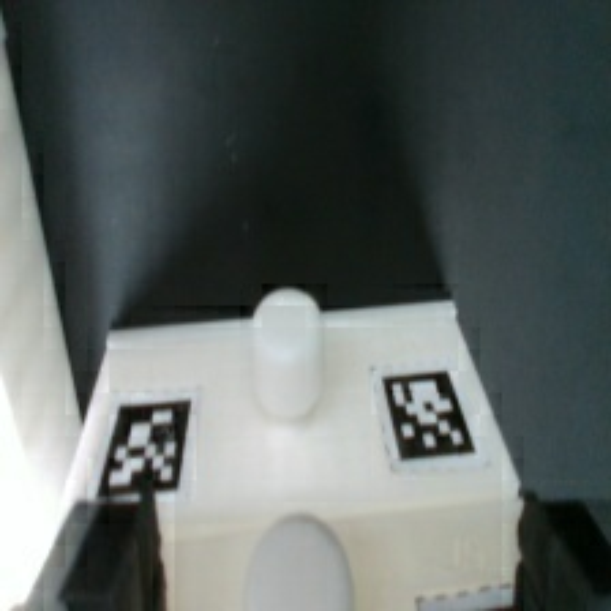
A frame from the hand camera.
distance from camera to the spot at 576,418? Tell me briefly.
The depth is 16.2 cm.

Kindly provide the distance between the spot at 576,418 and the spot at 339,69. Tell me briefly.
About 11.9 cm, straight-line.

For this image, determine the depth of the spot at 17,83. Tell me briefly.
I'd estimate 11.1 cm.

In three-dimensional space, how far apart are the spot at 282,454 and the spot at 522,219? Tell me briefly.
Estimated: 8.6 cm.

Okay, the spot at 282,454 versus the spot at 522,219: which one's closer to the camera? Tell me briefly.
The spot at 282,454 is nearer.

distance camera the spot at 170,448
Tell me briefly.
Around 11.1 cm.

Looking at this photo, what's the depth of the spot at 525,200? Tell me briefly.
I'd say 13.4 cm.

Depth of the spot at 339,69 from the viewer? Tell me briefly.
About 11.7 cm.

